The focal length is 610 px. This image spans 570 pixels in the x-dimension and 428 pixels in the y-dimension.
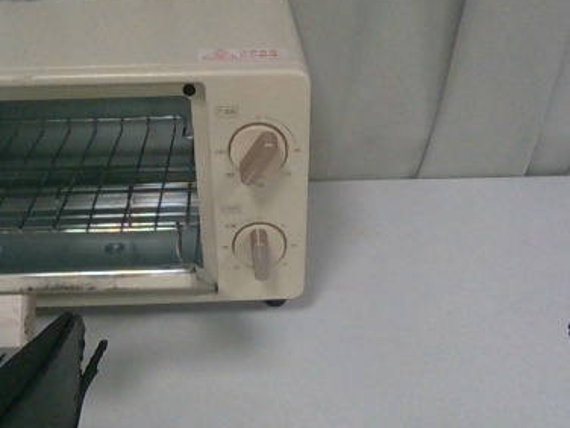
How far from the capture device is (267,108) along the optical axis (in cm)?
36.1

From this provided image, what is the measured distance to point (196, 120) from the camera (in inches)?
14.33

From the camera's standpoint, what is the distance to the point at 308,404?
0.410m

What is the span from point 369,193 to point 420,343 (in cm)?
20.7

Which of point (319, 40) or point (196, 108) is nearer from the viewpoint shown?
point (196, 108)

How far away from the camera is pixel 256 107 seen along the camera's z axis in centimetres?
36.0

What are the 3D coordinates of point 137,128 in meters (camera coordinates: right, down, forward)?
(-0.143, -0.083, 0.572)

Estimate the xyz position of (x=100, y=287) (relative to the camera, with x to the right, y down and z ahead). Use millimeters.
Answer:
(-133, 53, 431)

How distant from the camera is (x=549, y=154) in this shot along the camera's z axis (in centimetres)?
64.0

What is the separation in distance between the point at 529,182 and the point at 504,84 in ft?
0.454

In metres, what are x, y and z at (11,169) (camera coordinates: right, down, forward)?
(-0.256, -0.042, 0.549)

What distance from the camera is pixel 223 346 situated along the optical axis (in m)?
0.449

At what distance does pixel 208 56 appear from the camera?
0.368 meters

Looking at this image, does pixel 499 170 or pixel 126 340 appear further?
pixel 499 170

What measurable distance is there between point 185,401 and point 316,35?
330mm

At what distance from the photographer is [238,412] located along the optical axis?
0.403 meters

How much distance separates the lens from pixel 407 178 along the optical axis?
0.656 metres

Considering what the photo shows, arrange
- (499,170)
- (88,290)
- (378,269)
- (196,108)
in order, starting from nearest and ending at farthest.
1. (196,108)
2. (88,290)
3. (378,269)
4. (499,170)

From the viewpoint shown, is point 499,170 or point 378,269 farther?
point 499,170

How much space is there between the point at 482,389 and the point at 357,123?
285 millimetres

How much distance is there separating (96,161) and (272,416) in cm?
29.4

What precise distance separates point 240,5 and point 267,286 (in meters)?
0.221

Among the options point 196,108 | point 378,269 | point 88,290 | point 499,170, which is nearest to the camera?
point 196,108
